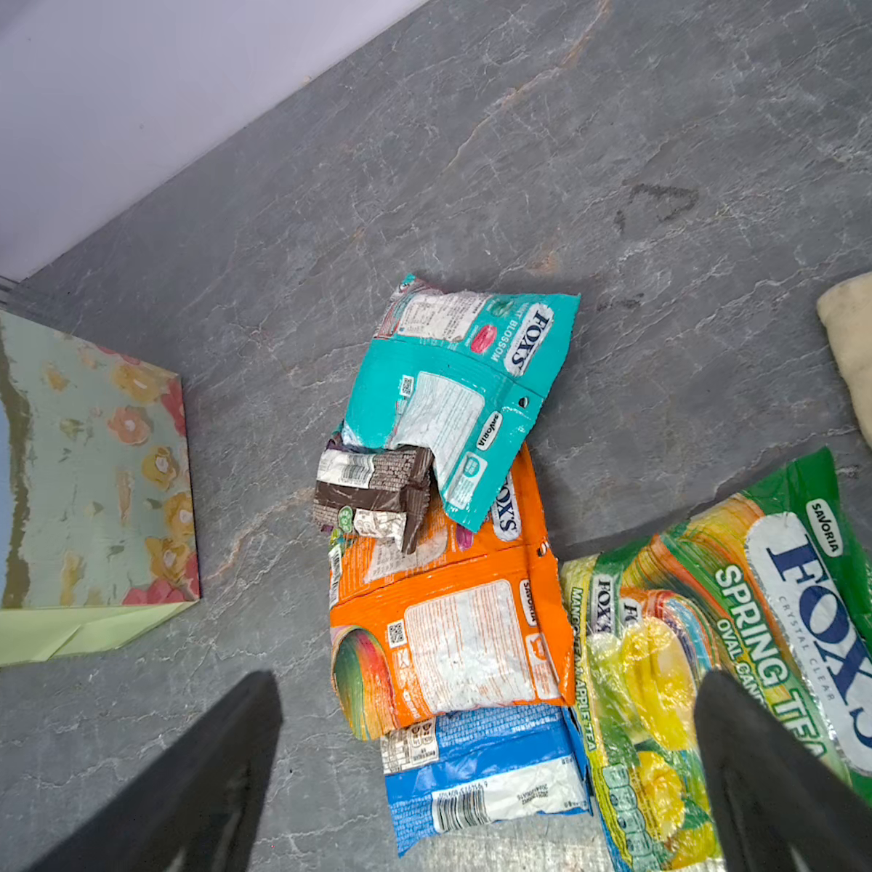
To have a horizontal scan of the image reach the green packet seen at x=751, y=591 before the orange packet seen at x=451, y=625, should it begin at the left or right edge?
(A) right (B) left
(A) right

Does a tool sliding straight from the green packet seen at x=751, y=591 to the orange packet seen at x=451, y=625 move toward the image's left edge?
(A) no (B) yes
(B) yes

